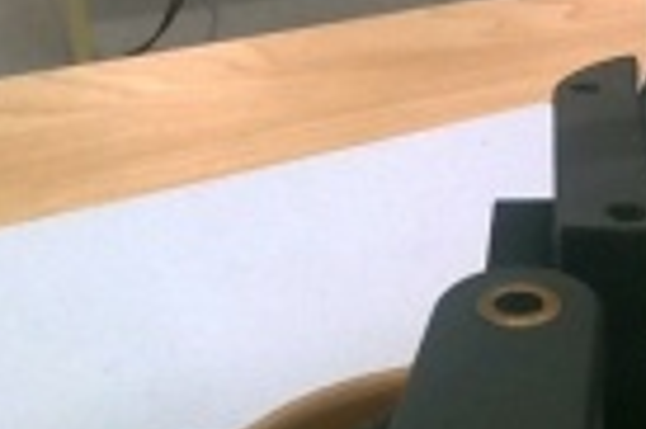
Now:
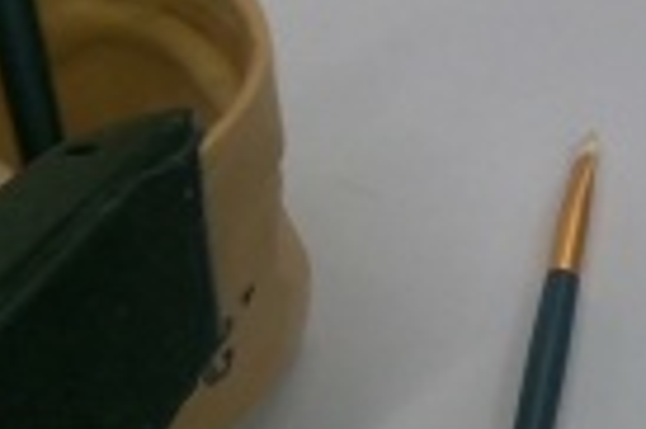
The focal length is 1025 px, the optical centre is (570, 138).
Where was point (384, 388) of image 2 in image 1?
out of view
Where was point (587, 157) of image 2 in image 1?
out of view
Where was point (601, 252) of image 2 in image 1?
out of view
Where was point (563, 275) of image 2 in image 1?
out of view
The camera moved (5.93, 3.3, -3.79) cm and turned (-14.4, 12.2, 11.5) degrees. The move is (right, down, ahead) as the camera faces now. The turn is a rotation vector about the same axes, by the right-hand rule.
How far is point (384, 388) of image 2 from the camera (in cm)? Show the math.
Same point in image 1: out of view, so can't triangulate
Depth ≈ 20.4 cm
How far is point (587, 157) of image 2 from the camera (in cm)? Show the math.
Same point in image 1: out of view, so can't triangulate
Depth ≈ 24.4 cm
